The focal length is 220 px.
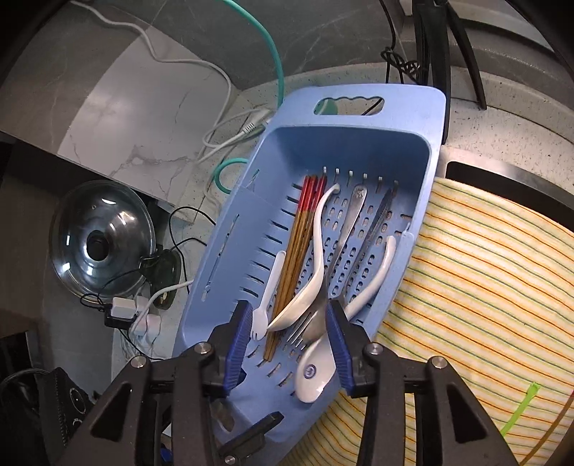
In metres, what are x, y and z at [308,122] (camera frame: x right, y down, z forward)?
(0.019, -0.122, 0.188)

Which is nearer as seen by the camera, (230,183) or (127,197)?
(230,183)

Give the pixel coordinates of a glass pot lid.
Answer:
(100,244)

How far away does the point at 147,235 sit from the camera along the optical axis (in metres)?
0.463

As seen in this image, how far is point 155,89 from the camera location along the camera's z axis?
26.6 centimetres

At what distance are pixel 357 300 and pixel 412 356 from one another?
7.0 centimetres

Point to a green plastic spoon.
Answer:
(520, 409)

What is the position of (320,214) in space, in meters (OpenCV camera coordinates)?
(0.032, -0.036, 0.223)

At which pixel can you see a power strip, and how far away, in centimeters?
(146, 323), 39.2 centimeters

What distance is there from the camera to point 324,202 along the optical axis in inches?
8.86

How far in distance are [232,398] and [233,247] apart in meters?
0.156

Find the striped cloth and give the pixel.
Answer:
(484, 272)

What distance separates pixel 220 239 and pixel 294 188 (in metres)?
0.111

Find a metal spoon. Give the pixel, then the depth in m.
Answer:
(379, 219), 0.203 m

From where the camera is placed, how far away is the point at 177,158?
35.9cm

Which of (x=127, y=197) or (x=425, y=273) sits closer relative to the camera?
(x=425, y=273)

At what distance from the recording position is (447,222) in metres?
0.140

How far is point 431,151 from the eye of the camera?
0.380 feet

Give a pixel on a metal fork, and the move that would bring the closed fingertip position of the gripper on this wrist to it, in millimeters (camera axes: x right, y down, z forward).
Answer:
(353, 212), offset (66, -75, 91)

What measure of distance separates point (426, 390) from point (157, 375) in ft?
0.333

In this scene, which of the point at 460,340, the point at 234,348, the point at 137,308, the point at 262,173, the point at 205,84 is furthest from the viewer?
the point at 137,308

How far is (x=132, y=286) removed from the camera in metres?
0.453

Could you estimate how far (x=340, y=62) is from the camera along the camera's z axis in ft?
0.766
